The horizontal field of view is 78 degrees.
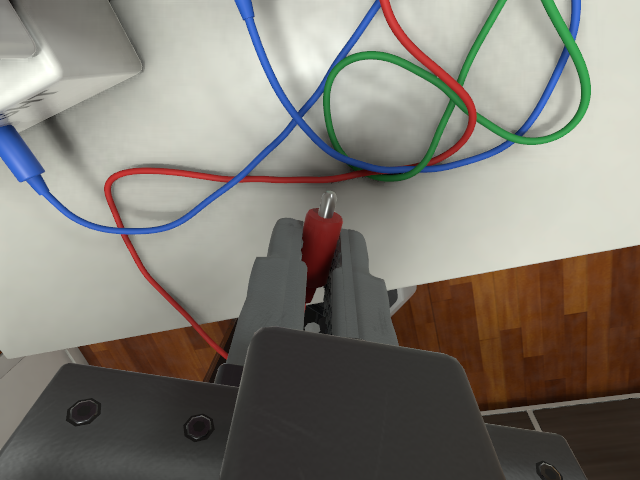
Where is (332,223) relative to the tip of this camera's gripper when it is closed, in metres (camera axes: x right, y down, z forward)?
(0.007, -0.011, -0.019)

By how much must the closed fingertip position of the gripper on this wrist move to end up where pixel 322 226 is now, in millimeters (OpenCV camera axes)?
(3, -10, -19)

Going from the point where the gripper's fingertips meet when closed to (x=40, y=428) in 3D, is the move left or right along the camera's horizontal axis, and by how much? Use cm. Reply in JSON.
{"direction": "left", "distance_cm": 3.9}

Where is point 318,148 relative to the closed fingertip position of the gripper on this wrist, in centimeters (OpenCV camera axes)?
(0.1, -6.1, 8.0)

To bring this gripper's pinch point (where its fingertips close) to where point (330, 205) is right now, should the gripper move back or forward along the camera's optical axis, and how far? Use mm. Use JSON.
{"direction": "back", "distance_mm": 18}

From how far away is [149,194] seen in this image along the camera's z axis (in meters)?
0.261

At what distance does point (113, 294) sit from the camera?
0.981ft

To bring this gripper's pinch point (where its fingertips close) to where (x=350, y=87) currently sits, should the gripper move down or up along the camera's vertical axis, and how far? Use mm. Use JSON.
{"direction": "up", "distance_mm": 92}

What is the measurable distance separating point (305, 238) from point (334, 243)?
0.011 metres

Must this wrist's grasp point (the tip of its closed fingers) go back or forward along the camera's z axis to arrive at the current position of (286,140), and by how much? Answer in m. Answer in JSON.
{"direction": "forward", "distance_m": 0.080}

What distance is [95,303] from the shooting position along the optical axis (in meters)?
0.304

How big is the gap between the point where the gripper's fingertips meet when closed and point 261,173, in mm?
108

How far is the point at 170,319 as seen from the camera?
305mm

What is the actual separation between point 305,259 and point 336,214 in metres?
0.021

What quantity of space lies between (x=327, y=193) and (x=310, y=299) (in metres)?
0.045

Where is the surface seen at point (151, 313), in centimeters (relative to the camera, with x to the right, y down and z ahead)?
(-13.0, 5.7, 30.4)

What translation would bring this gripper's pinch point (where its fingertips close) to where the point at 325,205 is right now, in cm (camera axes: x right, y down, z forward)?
(0.4, -1.8, -1.8)

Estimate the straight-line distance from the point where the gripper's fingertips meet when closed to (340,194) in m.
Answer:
0.099

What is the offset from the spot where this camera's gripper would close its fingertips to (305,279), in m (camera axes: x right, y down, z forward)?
(-0.002, 0.007, -0.037)

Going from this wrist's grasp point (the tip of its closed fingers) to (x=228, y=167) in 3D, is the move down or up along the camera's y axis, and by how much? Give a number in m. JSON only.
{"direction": "up", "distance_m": 0.051}
